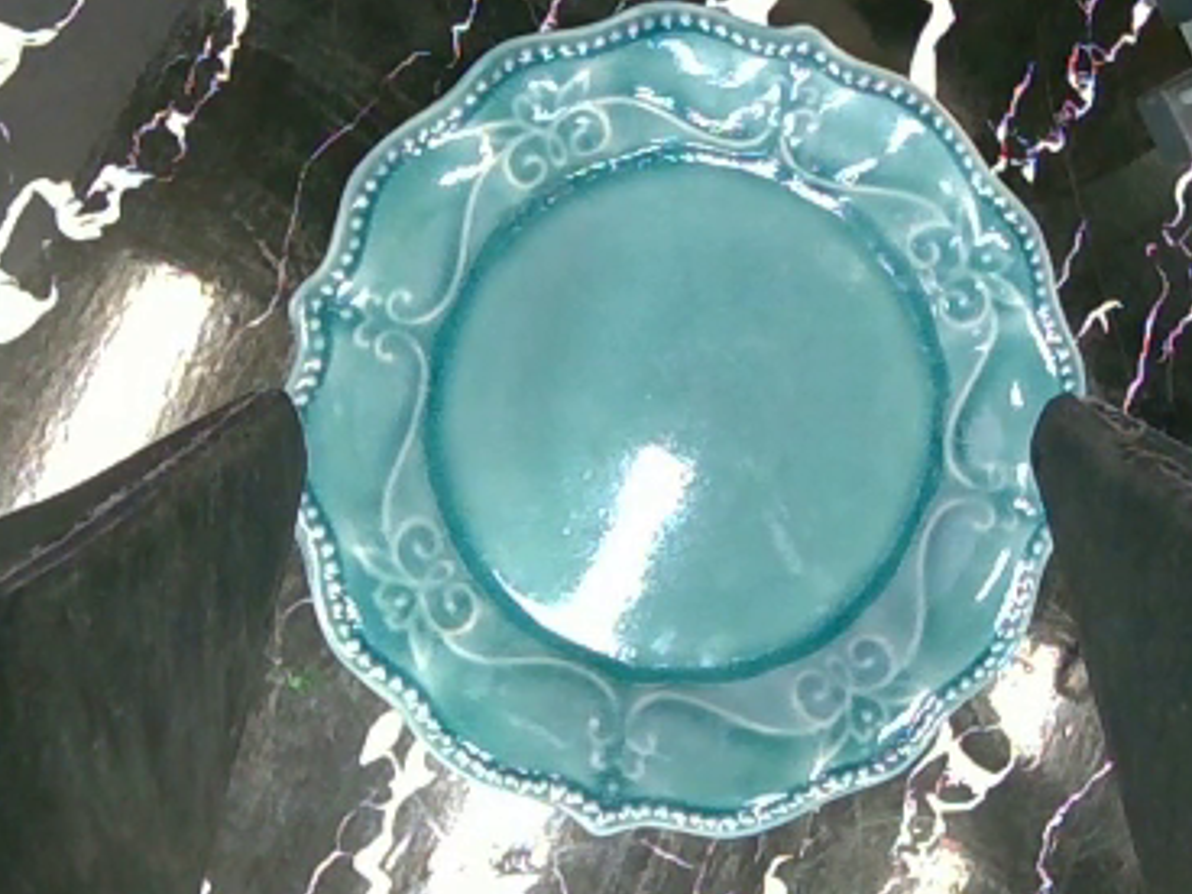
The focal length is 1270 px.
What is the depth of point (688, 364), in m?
0.332
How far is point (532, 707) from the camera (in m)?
0.306
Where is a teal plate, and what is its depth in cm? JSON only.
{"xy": [685, 351], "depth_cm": 33.2}
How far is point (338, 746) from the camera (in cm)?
31.3
